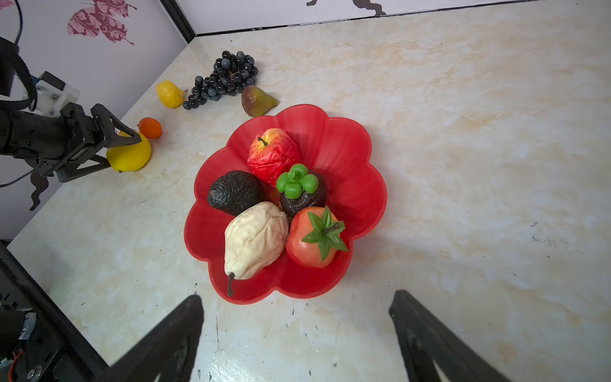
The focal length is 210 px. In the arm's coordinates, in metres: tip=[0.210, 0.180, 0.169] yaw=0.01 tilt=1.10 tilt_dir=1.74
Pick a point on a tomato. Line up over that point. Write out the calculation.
Tomato: pixel (314, 238)
Spot straight below the gripper: (344, 328)
Gap right in the image ≈ -0.011 m
Gap up in the image ≈ 0.062 m
Image right, in the arm's axes = (cos(yaw), sin(yaw)) = (cos(0.01), sin(0.01)) = (1.000, 0.010)
Image up, in the arm's axes = (-sin(yaw), cos(yaw)) = (-0.010, 1.000)
Move = gap right · image right + gap up · image up = -0.011 · (1.000, 0.010) + 0.062 · (-0.010, 1.000) = (-0.012, 0.062) m
New position = tip + move = (0.210, 0.180) + (-0.012, 0.062) = (0.198, 0.242) m
Length of the move = √((-0.012)² + 0.062²) = 0.063 m
Lined up before the move (within 0.02 m)? 0.063 ≥ 0.02, so no
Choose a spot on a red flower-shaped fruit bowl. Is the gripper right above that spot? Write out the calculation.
Red flower-shaped fruit bowl: pixel (347, 158)
Spot straight below the gripper: (344, 328)
Gap right in the image ≈ 0.028 m
Gap up in the image ≈ 0.175 m
Image right, in the arm's axes = (cos(yaw), sin(yaw)) = (cos(0.01), sin(0.01)) = (1.000, 0.010)
Image up, in the arm's axes = (-sin(yaw), cos(yaw)) = (-0.010, 1.000)
Move = gap right · image right + gap up · image up = 0.028 · (1.000, 0.010) + 0.175 · (-0.010, 1.000) = (0.026, 0.175) m
New position = tip + move = (0.210, 0.180) + (0.026, 0.175) = (0.236, 0.355) m
Length of the move = √(0.026² + 0.175²) = 0.177 m
Lined up (within 0.02 m)? 0.177 ≥ 0.02, so no
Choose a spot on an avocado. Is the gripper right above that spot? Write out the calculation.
Avocado: pixel (236, 192)
Spot straight below the gripper: (344, 328)
Gap right in the image ≈ -0.106 m
Gap up in the image ≈ 0.127 m
Image right, in the arm's axes = (cos(yaw), sin(yaw)) = (cos(0.01), sin(0.01)) = (1.000, 0.010)
Image up, in the arm's axes = (-sin(yaw), cos(yaw)) = (-0.010, 1.000)
Move = gap right · image right + gap up · image up = -0.106 · (1.000, 0.010) + 0.127 · (-0.010, 1.000) = (-0.107, 0.126) m
New position = tip + move = (0.210, 0.180) + (-0.107, 0.126) = (0.103, 0.306) m
Length of the move = √((-0.107)² + 0.126²) = 0.165 m
Lined up (within 0.02 m)? 0.165 ≥ 0.02, so no
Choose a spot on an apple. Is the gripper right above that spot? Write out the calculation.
Apple: pixel (273, 152)
Spot straight below the gripper: (344, 328)
Gap right in the image ≈ -0.059 m
Gap up in the image ≈ 0.172 m
Image right, in the arm's axes = (cos(yaw), sin(yaw)) = (cos(0.01), sin(0.01)) = (1.000, 0.010)
Image up, in the arm's axes = (-sin(yaw), cos(yaw)) = (-0.010, 1.000)
Move = gap right · image right + gap up · image up = -0.059 · (1.000, 0.010) + 0.172 · (-0.010, 1.000) = (-0.061, 0.171) m
New position = tip + move = (0.210, 0.180) + (-0.061, 0.171) = (0.149, 0.351) m
Length of the move = √((-0.061)² + 0.171²) = 0.182 m
Lined up (within 0.02 m)? 0.182 ≥ 0.02, so no
